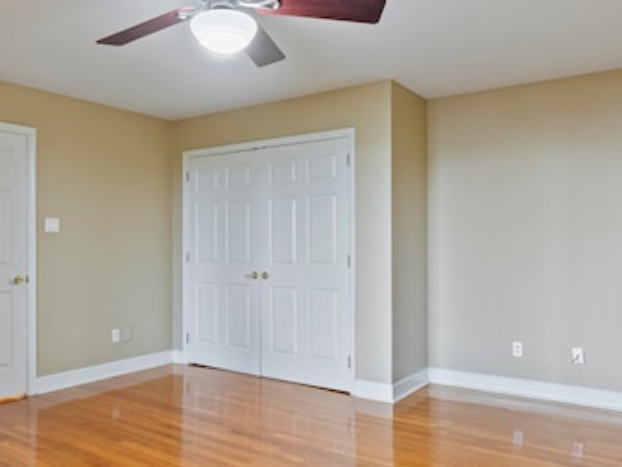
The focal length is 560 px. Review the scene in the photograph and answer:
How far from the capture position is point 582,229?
4057 mm

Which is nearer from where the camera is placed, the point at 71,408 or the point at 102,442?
the point at 102,442

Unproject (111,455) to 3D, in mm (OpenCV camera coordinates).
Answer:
(-1115, 1242, 3082)

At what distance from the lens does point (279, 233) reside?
481 cm

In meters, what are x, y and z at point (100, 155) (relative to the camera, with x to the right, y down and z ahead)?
(-1.84, -0.67, 4.91)

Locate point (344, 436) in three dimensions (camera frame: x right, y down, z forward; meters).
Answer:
(0.20, 1.26, 3.40)

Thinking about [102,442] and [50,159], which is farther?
[50,159]

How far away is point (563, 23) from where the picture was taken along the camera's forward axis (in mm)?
3146

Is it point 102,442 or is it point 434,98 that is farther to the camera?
point 434,98

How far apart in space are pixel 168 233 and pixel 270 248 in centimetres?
125

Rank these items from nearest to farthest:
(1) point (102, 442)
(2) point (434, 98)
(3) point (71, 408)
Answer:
(1) point (102, 442)
(3) point (71, 408)
(2) point (434, 98)

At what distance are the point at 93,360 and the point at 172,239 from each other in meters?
1.39

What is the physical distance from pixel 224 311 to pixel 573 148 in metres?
3.22

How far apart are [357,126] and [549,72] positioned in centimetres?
141

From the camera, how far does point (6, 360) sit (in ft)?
13.6

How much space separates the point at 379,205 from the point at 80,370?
2.83 metres

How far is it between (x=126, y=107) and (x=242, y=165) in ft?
3.81

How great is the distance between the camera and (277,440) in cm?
334

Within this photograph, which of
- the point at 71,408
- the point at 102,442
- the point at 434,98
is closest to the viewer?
the point at 102,442

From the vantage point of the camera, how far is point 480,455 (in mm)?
3076

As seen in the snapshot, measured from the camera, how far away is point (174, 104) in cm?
491

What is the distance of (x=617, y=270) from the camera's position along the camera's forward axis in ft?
12.9

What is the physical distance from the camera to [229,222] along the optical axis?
514 centimetres
